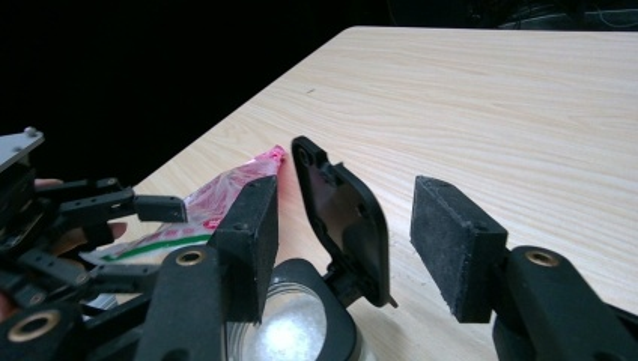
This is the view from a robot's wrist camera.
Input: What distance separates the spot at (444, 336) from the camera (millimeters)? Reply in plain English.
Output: The spot at (444, 336) sits about 220mm away.
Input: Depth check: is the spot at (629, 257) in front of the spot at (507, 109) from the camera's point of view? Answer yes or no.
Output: Yes
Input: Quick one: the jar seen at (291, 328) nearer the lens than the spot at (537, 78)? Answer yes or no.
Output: Yes
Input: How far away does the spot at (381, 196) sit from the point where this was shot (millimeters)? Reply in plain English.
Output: I'd say 326mm.
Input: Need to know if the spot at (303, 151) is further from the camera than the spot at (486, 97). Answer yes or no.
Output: No
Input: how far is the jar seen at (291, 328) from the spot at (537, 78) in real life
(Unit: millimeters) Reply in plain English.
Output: Just about 381mm.
